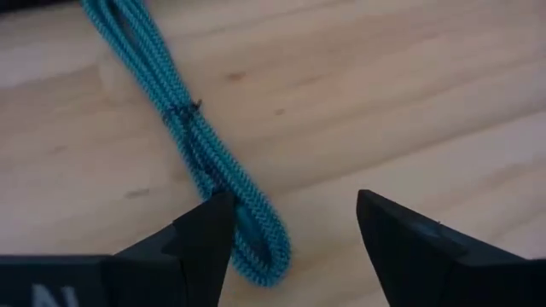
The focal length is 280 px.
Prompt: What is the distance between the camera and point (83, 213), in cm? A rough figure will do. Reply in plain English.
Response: It's 11 cm away.

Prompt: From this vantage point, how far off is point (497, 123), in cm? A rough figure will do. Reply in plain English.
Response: 14 cm or so.

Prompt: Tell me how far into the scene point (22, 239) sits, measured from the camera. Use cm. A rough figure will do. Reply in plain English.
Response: About 11 cm.

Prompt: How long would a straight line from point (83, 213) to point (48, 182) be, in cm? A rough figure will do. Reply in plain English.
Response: Around 2 cm, point to point.

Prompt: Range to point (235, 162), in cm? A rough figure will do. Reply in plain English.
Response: About 12 cm.

